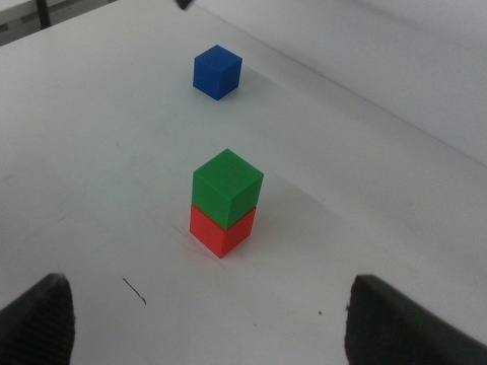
In the left-right direction, the red cube seen at x=220, y=230 is displaced from the claw by 3 cm to the right.
Ignoring sideways offset, the green cube seen at x=225, y=187 is ahead of the fingertips along the gripper's pointing direction by 31 cm.
For alignment with the green cube seen at x=225, y=187, the direction of travel is right.
Along the tool axis, the red cube seen at x=220, y=230 sits beyond the tool tip by 33 cm.
